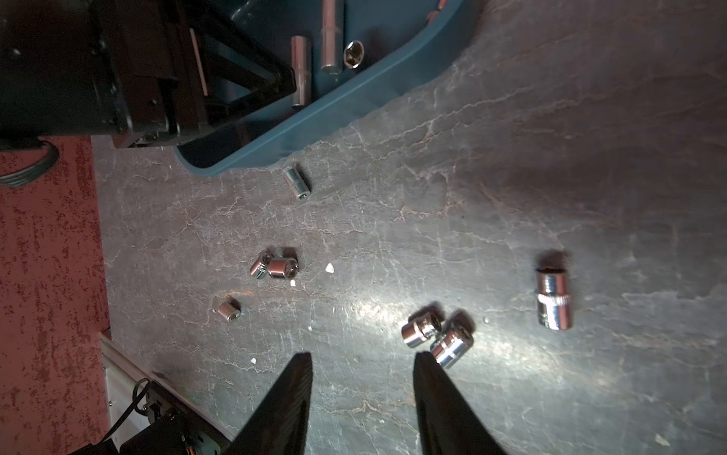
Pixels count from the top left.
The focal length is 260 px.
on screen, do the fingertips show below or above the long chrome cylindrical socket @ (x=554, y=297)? below
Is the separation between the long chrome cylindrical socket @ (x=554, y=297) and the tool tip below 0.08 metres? no
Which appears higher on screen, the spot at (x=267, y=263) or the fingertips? the spot at (x=267, y=263)
